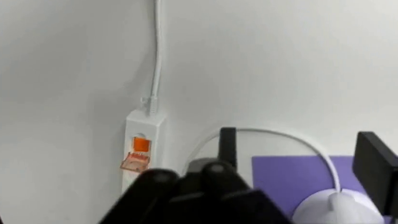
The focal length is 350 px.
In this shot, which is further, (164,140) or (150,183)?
(164,140)

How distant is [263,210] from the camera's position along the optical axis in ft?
0.304

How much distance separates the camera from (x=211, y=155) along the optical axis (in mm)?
520

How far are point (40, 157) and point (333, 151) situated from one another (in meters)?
0.451

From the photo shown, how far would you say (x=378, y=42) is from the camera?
16.24 inches

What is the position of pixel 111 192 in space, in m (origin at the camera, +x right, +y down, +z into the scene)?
(-0.140, 0.130, 0.585)

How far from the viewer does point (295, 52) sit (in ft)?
1.442

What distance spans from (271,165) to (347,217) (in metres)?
0.123

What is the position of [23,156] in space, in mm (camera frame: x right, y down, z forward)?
(-278, 71, 594)

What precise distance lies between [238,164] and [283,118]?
0.320ft

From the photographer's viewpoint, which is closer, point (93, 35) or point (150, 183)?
point (150, 183)

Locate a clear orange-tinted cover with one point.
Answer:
(135, 162)

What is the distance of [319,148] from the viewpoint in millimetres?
476

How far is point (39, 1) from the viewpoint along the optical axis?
19.43 inches

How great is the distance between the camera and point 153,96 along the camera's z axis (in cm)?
48.4

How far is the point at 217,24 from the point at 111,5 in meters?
0.143

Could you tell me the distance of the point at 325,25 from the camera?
1.378ft

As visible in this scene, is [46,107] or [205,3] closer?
[205,3]
